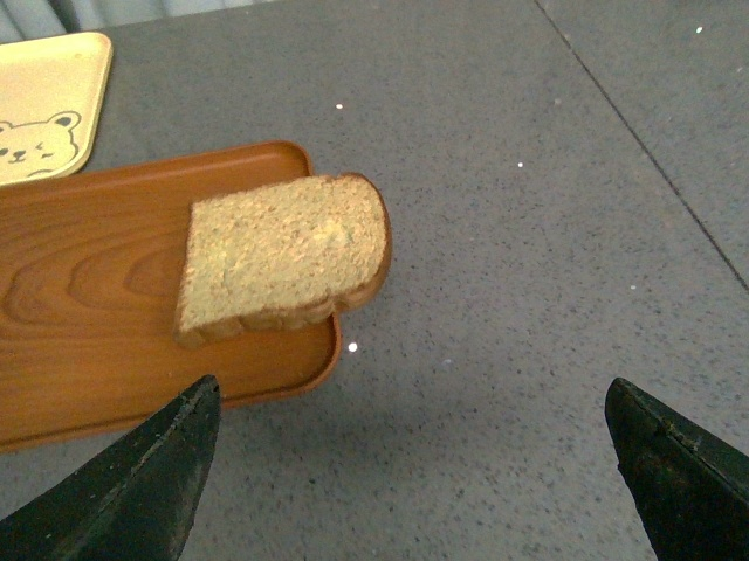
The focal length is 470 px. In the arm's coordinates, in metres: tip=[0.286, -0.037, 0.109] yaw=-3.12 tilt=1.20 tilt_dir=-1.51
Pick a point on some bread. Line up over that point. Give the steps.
Bread: at (289, 254)
Where the gripper would land: (424, 541)
Error right in the picture ~ -0.078 m
Error up in the picture ~ 0.160 m
Picture right, in the arm's axes = (cos(yaw), sin(yaw)) = (cos(-3.12), sin(-3.12)) = (-1.000, -0.022)
Picture up, in the arm's axes = (-sin(yaw), cos(yaw)) = (0.022, -1.000)
Move = error right * picture right + error up * picture up = -0.078 * (-1.000, -0.022) + 0.160 * (0.022, -1.000) = (0.082, -0.158) m
New position = tip + move = (0.286, -0.037) + (0.082, -0.158) = (0.368, -0.195) m
Length of the move = sqrt(0.082**2 + (-0.158)**2) = 0.178 m
Lined up before moving (within 0.02 m)? 0.178 >= 0.02, so no
